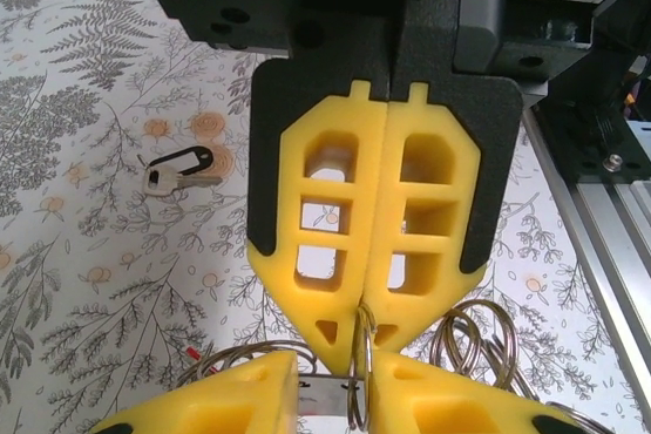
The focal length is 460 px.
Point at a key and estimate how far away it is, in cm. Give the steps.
Pixel: (163, 180)
Edges: (143, 180), (221, 180)
Size in pixels = 221 − 143 = 78 px
Physical size ≈ 5.4 cm
Distance = focal length × physical size / size in pixels = 460 × 5.4 / 78 = 31.8 cm
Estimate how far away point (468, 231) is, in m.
0.093
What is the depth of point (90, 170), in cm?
32.6
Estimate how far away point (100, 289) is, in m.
0.271
